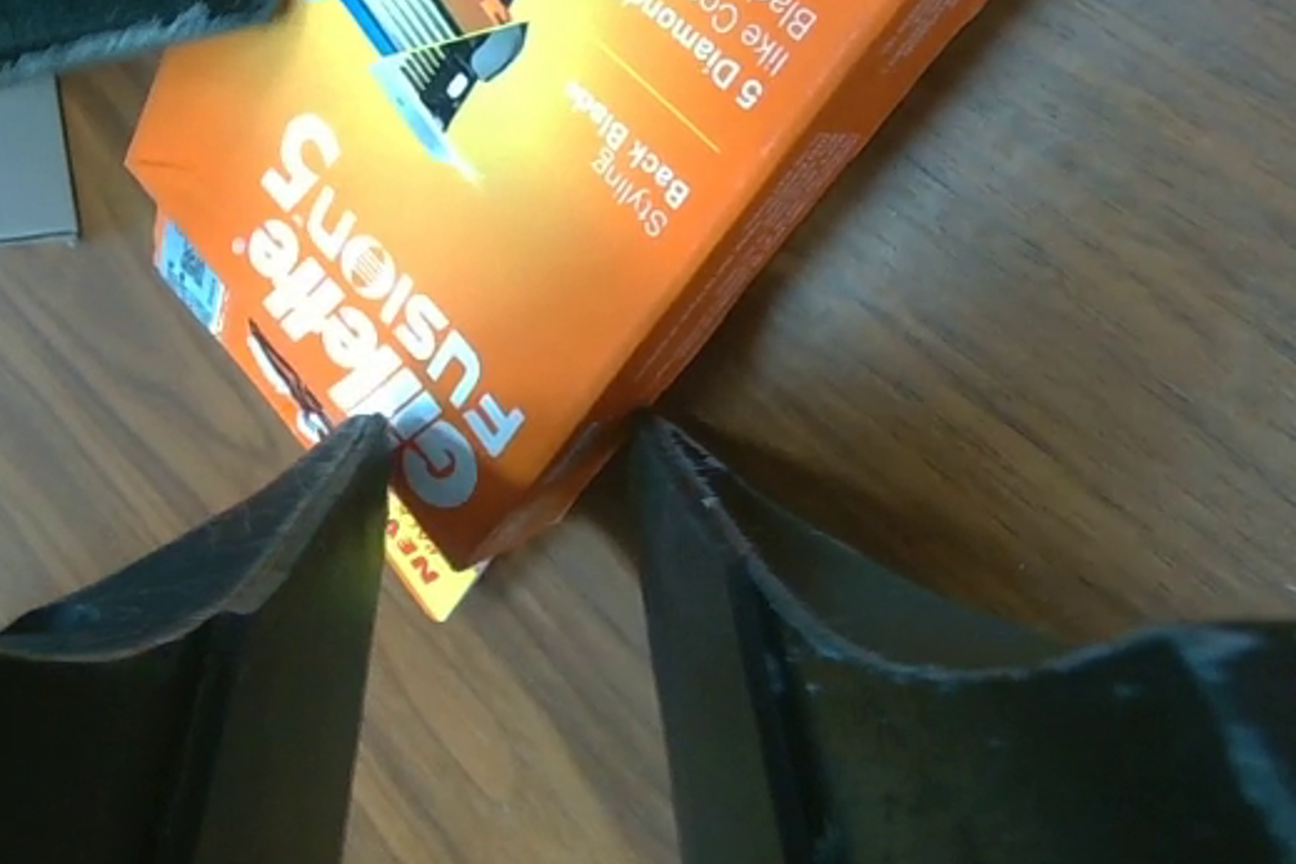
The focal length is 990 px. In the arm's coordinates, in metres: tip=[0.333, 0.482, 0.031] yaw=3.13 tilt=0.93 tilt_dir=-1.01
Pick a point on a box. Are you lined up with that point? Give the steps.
Box: at (565, 71)
Going straight down, the gripper lands at: (507, 435)
Offset right in the picture: about 0.017 m
Offset up in the picture: about 0.051 m
Picture right, in the arm's axes = (cos(yaw), sin(yaw)) = (cos(3.13), sin(3.13)) = (-1.000, 0.012)
Picture up, in the arm's axes = (-sin(yaw), cos(yaw)) = (-0.012, -1.000)
Move = offset right * picture right + offset up * picture up = 0.017 * (-1.000, 0.012) + 0.051 * (-0.012, -1.000) = (-0.018, -0.051) m
Goal = tip + move = (0.333, 0.482) + (-0.018, -0.051) = (0.315, 0.431) m
Length of the move = sqrt((-0.018)^2 + (-0.051)^2) = 0.054 m
Lined up (within 0.02 m)? 0.054 >= 0.02, so no
